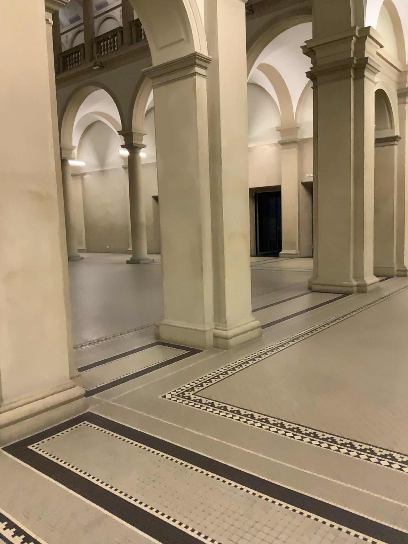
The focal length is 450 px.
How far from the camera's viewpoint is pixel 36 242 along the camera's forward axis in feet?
10.7

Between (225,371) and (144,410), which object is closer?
(144,410)

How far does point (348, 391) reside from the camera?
3.74 metres

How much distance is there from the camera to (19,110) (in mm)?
3125

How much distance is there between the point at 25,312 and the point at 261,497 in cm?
199

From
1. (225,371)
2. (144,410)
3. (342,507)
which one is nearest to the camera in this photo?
(342,507)

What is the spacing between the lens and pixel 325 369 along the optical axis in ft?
14.0

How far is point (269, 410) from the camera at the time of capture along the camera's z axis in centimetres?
342

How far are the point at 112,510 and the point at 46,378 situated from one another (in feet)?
4.38

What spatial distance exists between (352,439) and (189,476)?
43.6 inches

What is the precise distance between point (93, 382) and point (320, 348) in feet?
7.91

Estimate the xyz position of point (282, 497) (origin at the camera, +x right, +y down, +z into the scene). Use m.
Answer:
(0.41, 1.21, 2.36)

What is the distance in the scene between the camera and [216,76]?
16.3 feet

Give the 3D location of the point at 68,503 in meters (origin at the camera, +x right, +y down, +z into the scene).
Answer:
(-0.71, 1.25, 2.37)

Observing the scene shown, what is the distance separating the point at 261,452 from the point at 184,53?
4081mm

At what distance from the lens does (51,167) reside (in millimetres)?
3332

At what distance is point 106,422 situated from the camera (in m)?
3.30

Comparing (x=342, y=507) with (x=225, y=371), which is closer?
(x=342, y=507)

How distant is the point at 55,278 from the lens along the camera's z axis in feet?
11.1

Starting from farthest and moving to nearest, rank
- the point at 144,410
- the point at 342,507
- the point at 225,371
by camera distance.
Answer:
the point at 225,371, the point at 144,410, the point at 342,507

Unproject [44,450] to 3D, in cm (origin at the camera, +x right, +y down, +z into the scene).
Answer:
(-102, 119, 292)

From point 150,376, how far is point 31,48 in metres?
2.86
